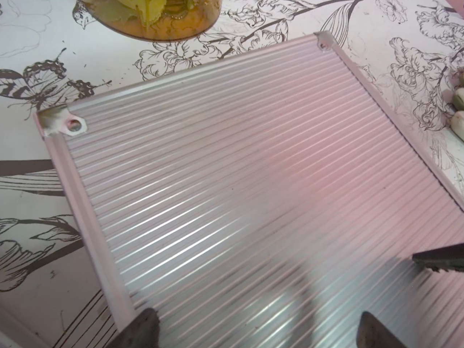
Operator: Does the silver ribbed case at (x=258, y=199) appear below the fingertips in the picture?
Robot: No.
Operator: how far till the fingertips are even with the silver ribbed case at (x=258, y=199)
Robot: It's 0.050 m.
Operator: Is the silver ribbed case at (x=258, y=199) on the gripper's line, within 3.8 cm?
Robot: Yes.
